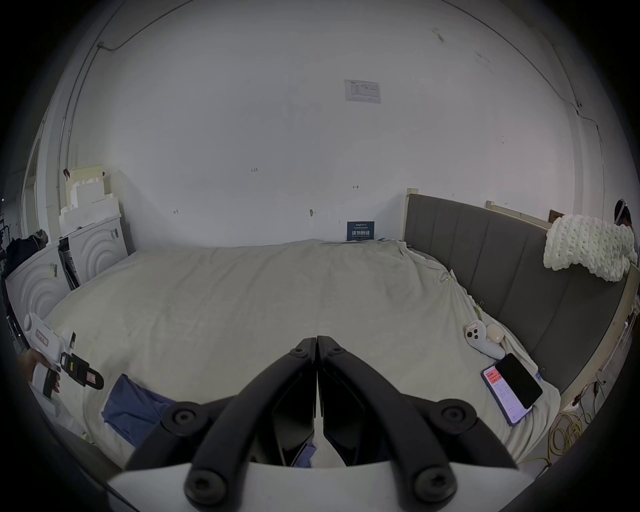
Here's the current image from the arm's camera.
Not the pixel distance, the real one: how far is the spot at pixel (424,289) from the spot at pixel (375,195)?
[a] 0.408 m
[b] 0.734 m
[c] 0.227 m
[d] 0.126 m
b
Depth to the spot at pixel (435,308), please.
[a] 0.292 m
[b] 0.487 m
b
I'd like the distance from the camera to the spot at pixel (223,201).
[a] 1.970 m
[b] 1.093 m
b
